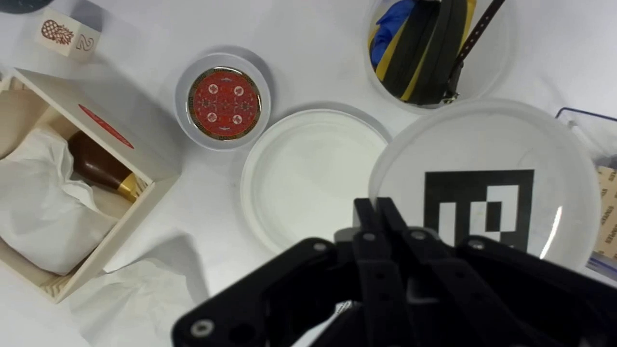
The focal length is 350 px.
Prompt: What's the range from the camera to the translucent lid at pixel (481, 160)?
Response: 7.0 in.

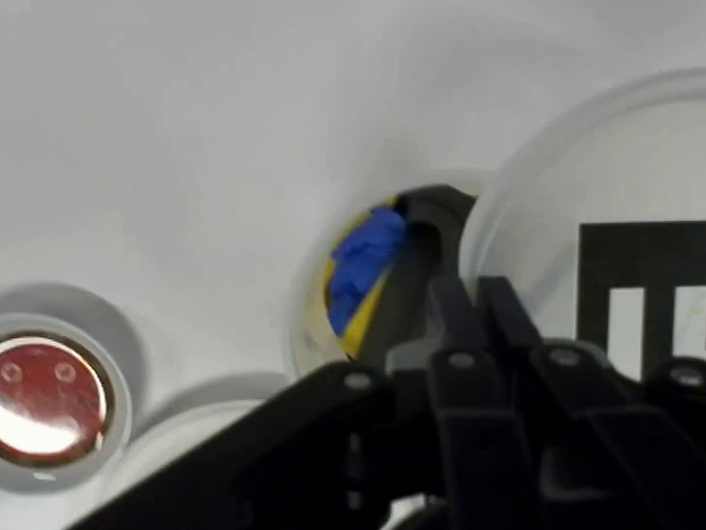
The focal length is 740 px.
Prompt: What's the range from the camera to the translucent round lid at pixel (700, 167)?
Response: 7.1 in.

